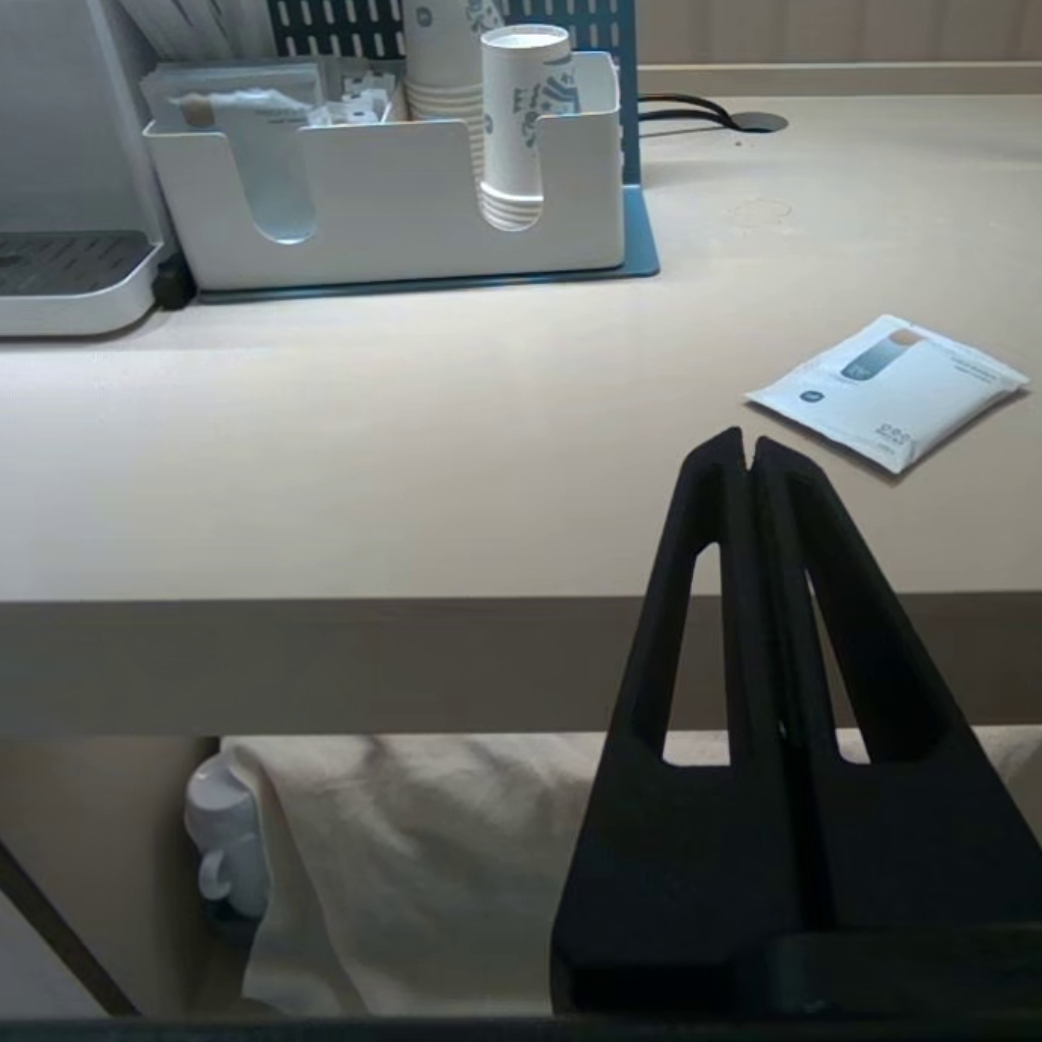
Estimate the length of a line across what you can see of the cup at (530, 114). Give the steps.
Physical span ≈ 9.9 cm
Endpoints: (530, 24), (530, 198)
Span in the image = 198 - 24 = 174 px
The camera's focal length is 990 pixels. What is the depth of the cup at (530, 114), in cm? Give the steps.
Depth = focal length · physical span / span in the image = 990 · 9.9 / 174 = 56.3 cm
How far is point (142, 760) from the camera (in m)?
0.690
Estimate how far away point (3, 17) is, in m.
0.569
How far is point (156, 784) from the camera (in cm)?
71.1
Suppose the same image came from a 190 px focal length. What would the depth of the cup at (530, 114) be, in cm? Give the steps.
Depth = focal length · physical span / span in the image = 190 · 9.9 / 174 = 10.8 cm
